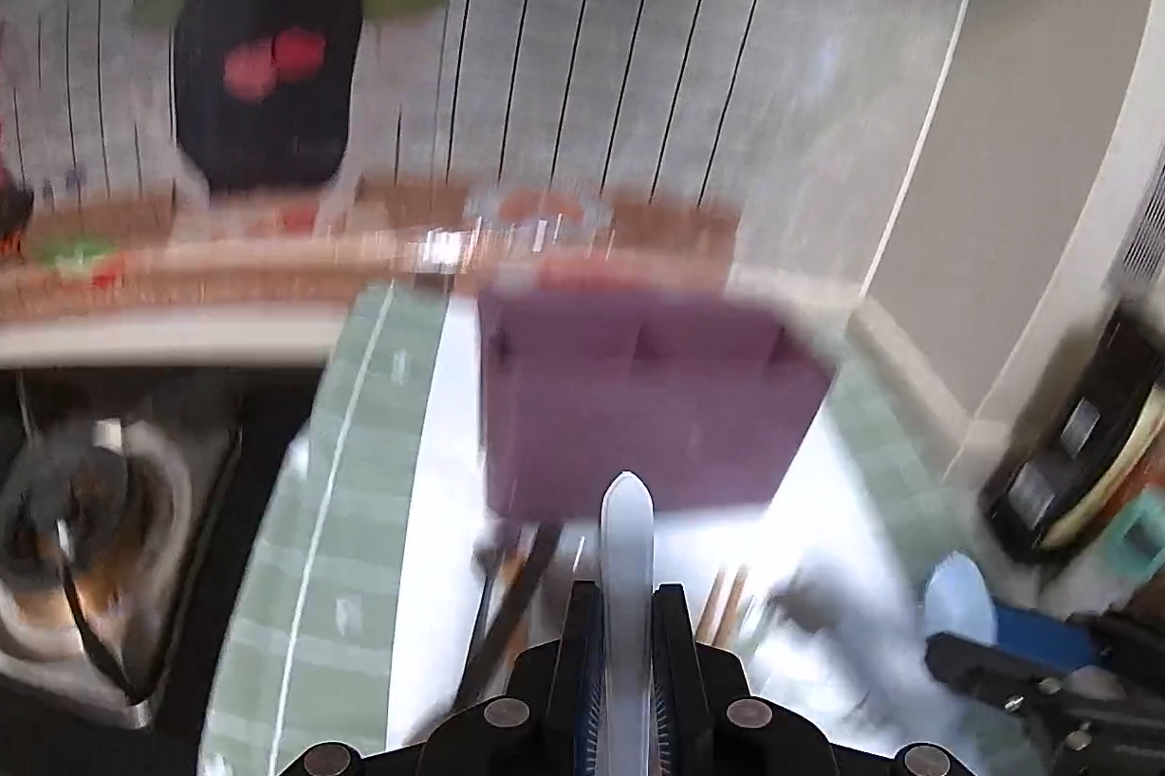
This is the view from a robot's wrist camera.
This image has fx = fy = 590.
Determine the physical width of the pink utensil box. Measure in cm. Tell me briefly.
roughly 12.0cm
